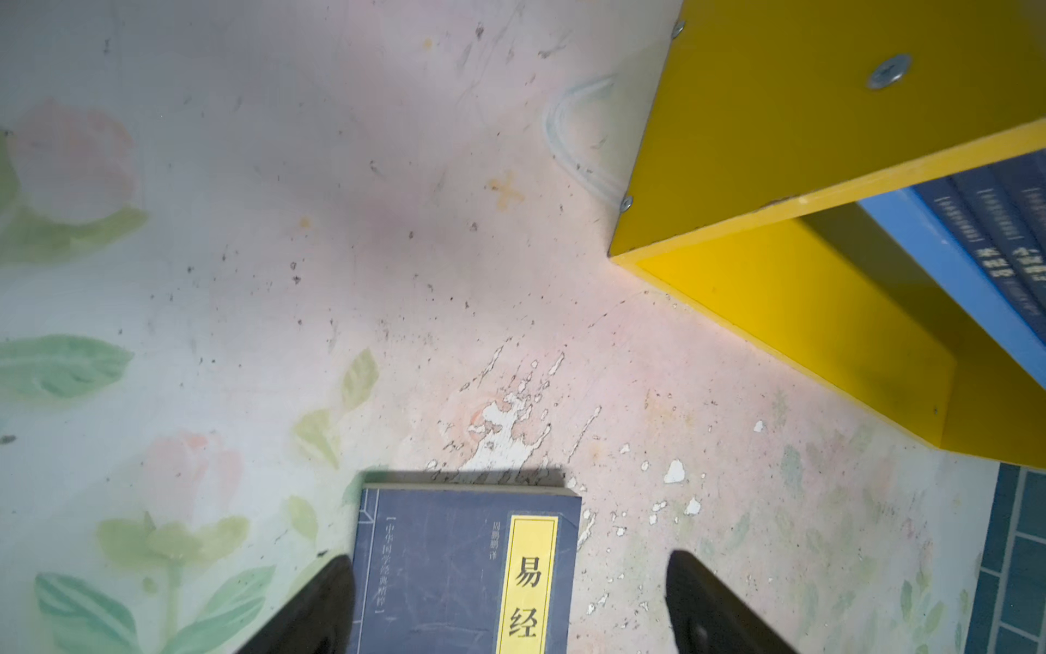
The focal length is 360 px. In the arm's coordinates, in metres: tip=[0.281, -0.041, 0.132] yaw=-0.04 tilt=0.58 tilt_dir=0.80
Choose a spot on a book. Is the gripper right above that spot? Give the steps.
Book: pixel (463, 559)
Going straight down, the gripper lands at: (416, 444)
Offset right in the picture ~ 0.024 m
Offset up in the picture ~ -0.062 m
Picture right, in the arm's axes = (cos(yaw), sin(yaw)) = (cos(-0.04), sin(-0.04)) = (0.999, -0.040)
Picture up, in the arm's axes = (-sin(yaw), cos(yaw)) = (0.040, 0.999)
Move = offset right * picture right + offset up * picture up = 0.024 * (0.999, -0.040) + (-0.062) * (0.040, 0.999) = (0.021, -0.063) m
Target = tip + move = (0.281, -0.041) + (0.021, -0.063) = (0.302, -0.104) m
Length of the move = sqrt(0.021**2 + (-0.063)**2) = 0.066 m
Lined up (within 0.02 m)? 0.066 >= 0.02, so no
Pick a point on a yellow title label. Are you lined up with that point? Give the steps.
Yellow title label: pixel (531, 532)
Going straight down, the gripper lands at: (416, 444)
Offset right in the picture ~ 0.065 m
Offset up in the picture ~ -0.054 m
Picture right, in the arm's axes = (cos(yaw), sin(yaw)) = (cos(-0.04), sin(-0.04)) = (0.999, -0.040)
Picture up, in the arm's axes = (-sin(yaw), cos(yaw)) = (0.040, 0.999)
Move = offset right * picture right + offset up * picture up = 0.065 * (0.999, -0.040) + (-0.054) * (0.040, 0.999) = (0.063, -0.057) m
Target = tip + move = (0.281, -0.041) + (0.063, -0.057) = (0.344, -0.098) m
Length of the move = sqrt(0.063**2 + (-0.057)**2) = 0.085 m
Lined up (within 0.02 m)? 0.085 >= 0.02, so no
